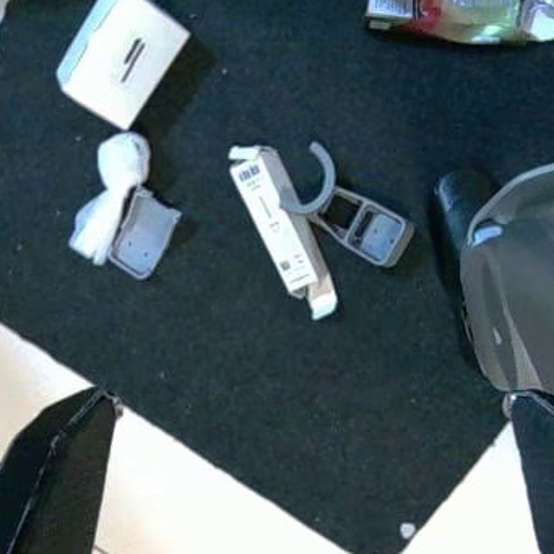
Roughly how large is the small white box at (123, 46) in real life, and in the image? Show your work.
Real size ≈ 10.1 cm
Opposite edges: (84, 106), (152, 3)
Size in pixels = √((152 - 84)² + (106 - 3)²) = 123 px
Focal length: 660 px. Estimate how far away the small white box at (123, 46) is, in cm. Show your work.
Depth = focal length × real size / size in pixels = 660 × 10.1 / 123 = 54.2 cm
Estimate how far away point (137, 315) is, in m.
0.669
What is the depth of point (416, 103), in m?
0.575
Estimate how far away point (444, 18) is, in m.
0.541
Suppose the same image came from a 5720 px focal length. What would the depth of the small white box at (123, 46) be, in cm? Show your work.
Depth = focal length × real size / size in pixels = 5720 × 10.1 / 123 = 469.7 cm
